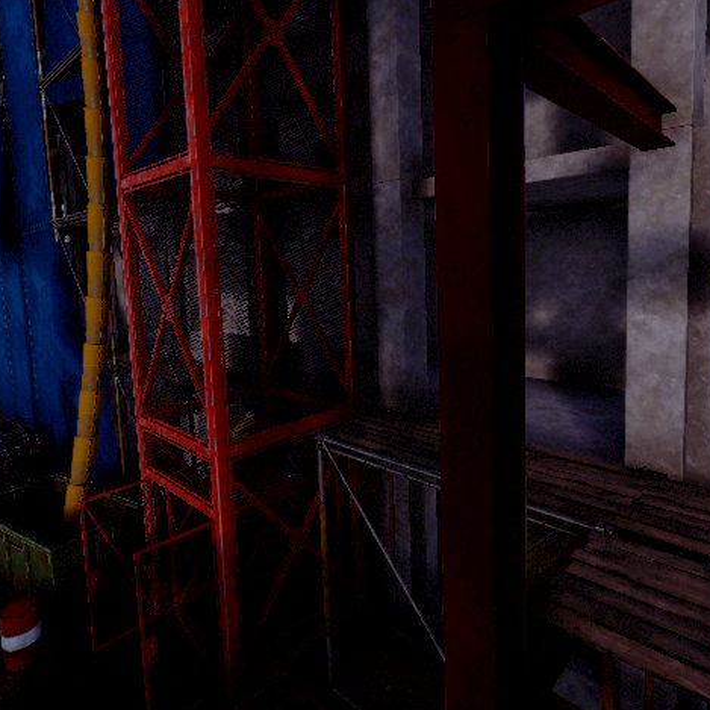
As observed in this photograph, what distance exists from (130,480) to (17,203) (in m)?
10.6

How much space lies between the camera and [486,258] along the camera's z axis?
2330mm

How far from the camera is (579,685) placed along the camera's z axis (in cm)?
687

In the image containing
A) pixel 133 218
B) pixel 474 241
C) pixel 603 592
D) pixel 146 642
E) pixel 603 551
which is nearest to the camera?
pixel 474 241

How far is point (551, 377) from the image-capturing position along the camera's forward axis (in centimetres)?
1048

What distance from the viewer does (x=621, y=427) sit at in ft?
24.4

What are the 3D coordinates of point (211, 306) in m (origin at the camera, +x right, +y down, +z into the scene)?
(-1.90, -0.68, 6.60)

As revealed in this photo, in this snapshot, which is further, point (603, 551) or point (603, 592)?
point (603, 551)

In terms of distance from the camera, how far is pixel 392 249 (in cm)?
779

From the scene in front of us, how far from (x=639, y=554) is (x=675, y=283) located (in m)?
2.86

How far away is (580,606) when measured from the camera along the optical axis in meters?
3.44

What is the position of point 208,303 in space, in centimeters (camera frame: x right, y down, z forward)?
(-193, -72, 657)

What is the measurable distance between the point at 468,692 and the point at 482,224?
8.55ft

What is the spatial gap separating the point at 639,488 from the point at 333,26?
26.0 feet

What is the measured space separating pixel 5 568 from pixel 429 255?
11290 mm

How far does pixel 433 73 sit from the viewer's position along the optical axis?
236 cm

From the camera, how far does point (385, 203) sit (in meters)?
7.75

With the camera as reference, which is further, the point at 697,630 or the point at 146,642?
the point at 146,642

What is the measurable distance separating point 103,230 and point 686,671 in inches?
454

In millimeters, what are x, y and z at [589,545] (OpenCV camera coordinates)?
(1991, 1585, 4109)

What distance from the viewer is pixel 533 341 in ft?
34.9

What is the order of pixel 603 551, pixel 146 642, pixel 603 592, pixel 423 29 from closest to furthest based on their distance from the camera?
pixel 603 592 → pixel 603 551 → pixel 146 642 → pixel 423 29

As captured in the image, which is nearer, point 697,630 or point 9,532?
point 697,630
